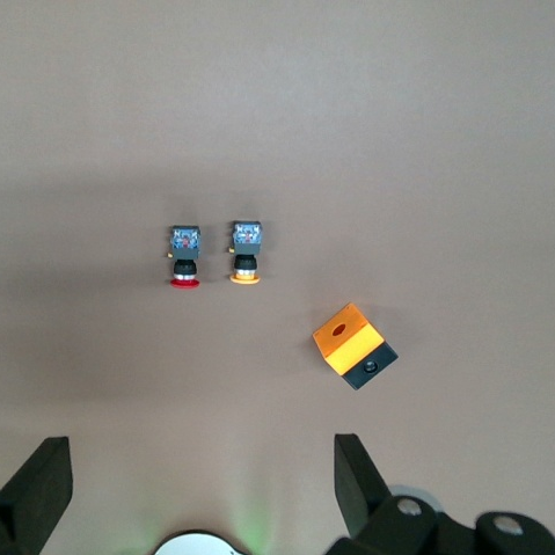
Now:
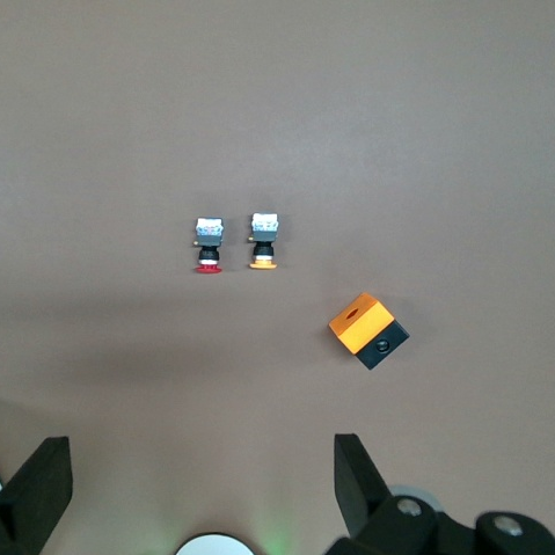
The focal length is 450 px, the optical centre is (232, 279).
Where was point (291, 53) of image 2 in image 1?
[280, 33]
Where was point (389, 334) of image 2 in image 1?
[378, 356]
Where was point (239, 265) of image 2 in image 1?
[218, 276]
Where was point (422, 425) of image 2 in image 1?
[402, 428]
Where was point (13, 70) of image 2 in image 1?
out of view
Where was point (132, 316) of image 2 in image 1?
[101, 331]
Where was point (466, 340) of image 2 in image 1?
[451, 348]
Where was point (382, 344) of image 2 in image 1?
[370, 365]
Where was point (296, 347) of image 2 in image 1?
[278, 358]
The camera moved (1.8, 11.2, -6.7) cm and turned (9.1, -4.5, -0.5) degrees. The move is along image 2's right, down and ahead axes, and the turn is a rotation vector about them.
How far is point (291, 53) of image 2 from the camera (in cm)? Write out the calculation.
Match in image 1: (280, 33)
Lens distortion: small
Without the rotation = (280, 33) rotated by (-9.1, 4.5, 0.5) degrees = (313, 118)
Disparity in y = 118 - 53 = 65 px
Pixels from centre = 118 - 279 = -161 px
Depth = (focal length * move down - pixels from centre * move ahead) / disparity = (450 * 11.2 - (-161) * (-6.7)) / 65 = (5040 - 1078.7) / 65 = 3961.3 / 65 = 60.9 cm
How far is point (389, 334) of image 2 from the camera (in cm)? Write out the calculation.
Match in image 1: (378, 356)
Lens distortion: small
Without the rotation = (378, 356) rotated by (-9.1, 4.5, 0.5) degrees = (424, 437)
Disparity in y = 437 - 334 = 103 px
Pixels from centre = 437 - 279 = 158 px
Depth = (focal length * move down - pixels from centre * move ahead) / disparity = (450 * 11.2 - 158 * (-6.7)) / 103 = (5040 - (-1058.6)) / 103 = 6098.6 / 103 = 59.2 cm
